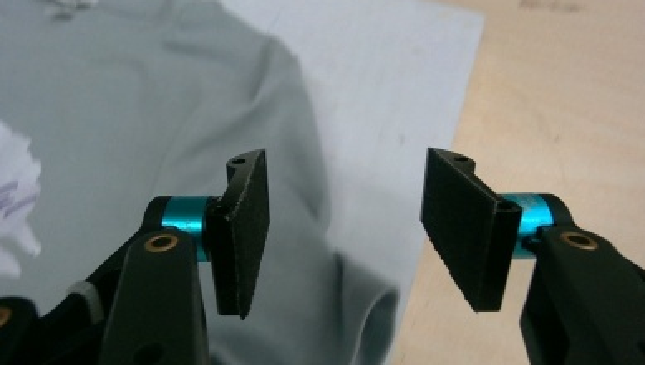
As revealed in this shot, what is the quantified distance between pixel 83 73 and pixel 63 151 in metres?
0.053

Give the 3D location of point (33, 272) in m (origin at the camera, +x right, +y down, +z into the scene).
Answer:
(-0.124, 0.039, 0.149)

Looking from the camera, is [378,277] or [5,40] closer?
[378,277]

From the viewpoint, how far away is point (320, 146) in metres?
0.184

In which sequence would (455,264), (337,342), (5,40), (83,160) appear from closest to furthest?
(455,264), (337,342), (83,160), (5,40)

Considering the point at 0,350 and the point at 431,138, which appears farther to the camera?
the point at 431,138

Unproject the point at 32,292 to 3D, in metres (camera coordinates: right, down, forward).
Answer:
(-0.122, 0.046, 0.146)

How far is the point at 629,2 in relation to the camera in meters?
0.261

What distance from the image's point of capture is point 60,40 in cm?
21.2

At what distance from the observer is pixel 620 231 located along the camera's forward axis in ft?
0.596

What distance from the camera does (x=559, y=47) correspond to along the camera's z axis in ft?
0.786

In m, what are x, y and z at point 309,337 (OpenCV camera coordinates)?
(-0.005, 0.061, 0.142)

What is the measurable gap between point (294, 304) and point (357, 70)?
0.134 m

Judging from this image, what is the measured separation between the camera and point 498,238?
0.255ft

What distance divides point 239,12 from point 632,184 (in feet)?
0.803

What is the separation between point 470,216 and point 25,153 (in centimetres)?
20.4

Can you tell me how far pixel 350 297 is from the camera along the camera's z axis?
0.490 feet

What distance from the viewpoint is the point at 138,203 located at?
0.537 feet

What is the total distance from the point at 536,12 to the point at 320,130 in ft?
0.618

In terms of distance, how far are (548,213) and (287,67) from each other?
0.524ft

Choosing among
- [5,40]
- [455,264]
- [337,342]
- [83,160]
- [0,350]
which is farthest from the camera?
[5,40]

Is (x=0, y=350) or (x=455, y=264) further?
(x=455, y=264)

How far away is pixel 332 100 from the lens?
0.651 ft
